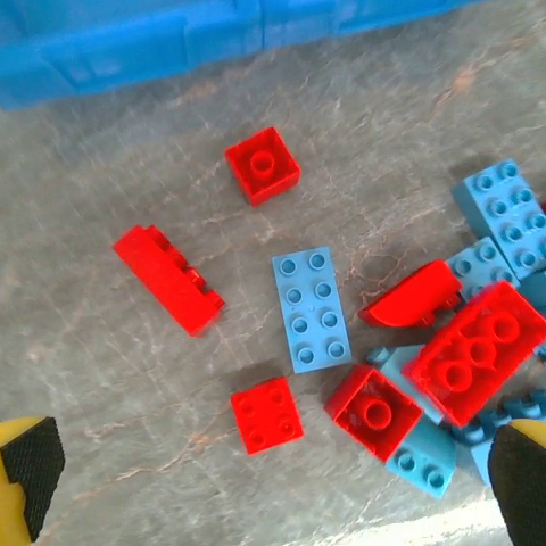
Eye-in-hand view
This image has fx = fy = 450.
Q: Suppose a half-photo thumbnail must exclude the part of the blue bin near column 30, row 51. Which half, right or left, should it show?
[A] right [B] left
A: A
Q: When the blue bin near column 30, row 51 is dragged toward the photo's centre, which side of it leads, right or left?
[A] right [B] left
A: A
